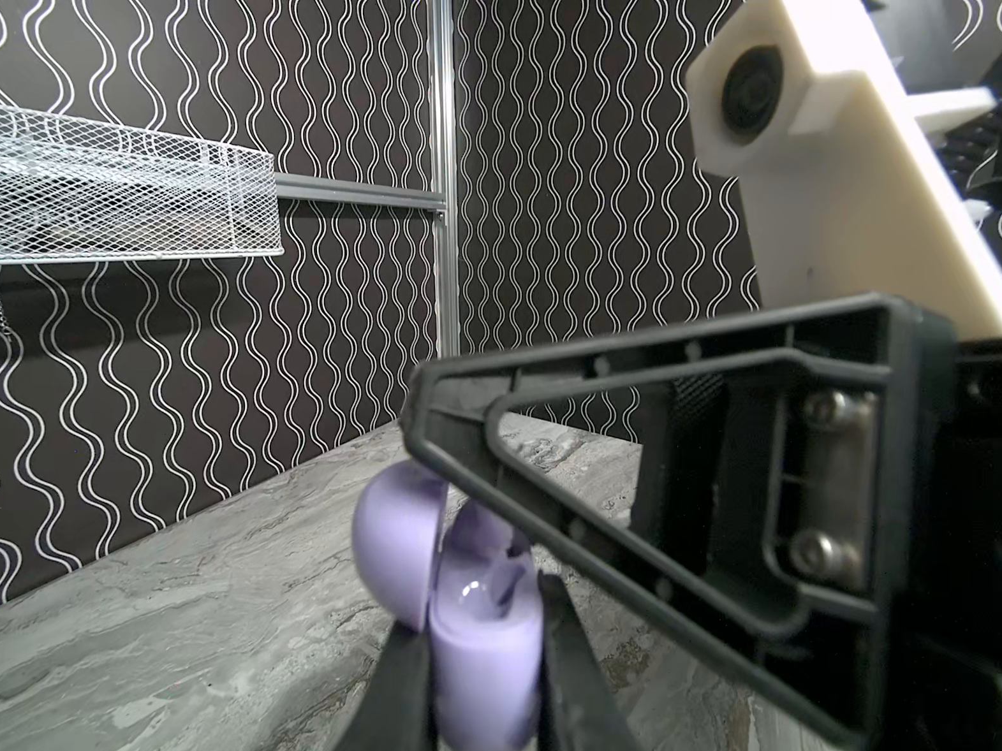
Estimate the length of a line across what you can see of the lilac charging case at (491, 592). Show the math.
Physical span ~ 2.1 cm
Endpoints: (416, 631), (535, 570)
Apparent span = sqrt((535 - 416)**2 + (631 - 570)**2) = 134 px
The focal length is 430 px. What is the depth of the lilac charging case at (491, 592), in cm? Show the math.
Distance from the camera = focal length * physical span / apparent span = 430 * 2.1 / 134 = 6.7 cm
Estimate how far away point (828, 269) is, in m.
0.101
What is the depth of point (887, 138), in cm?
8.5
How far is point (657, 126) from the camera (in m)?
0.663
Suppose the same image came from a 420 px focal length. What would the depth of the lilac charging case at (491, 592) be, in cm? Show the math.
Distance from the camera = focal length * physical span / apparent span = 420 * 2.1 / 134 = 6.6 cm
